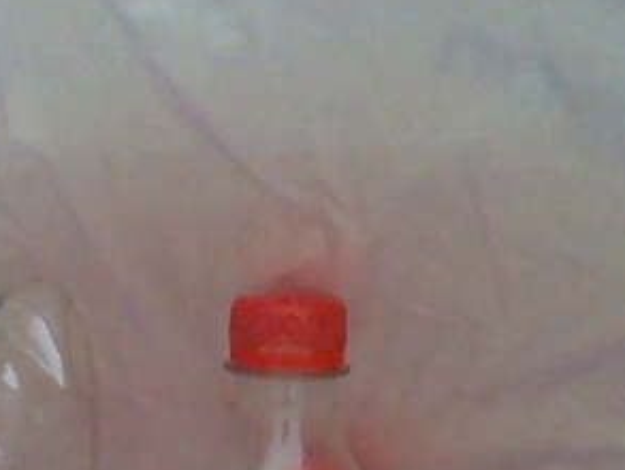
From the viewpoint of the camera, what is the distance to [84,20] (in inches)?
5.63

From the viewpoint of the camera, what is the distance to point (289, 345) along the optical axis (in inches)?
8.18

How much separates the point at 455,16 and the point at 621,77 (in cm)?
2.6

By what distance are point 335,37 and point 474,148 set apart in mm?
33

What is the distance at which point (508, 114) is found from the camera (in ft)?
0.48

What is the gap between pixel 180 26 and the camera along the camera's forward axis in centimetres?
14.6

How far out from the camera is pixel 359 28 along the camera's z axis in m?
0.14

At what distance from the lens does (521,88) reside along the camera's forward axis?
0.14 m

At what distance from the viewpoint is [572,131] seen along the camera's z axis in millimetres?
141

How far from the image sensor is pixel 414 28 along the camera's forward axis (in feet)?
0.45

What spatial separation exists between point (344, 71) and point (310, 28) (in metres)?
0.01

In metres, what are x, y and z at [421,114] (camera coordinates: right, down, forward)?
(0.019, -0.021, 0.154)

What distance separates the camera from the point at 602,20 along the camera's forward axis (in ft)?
0.41

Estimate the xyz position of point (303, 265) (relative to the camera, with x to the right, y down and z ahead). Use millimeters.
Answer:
(-2, 8, 204)

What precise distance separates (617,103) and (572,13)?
1.6cm

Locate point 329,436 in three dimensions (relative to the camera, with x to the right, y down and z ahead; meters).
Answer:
(0.004, 0.052, 0.213)
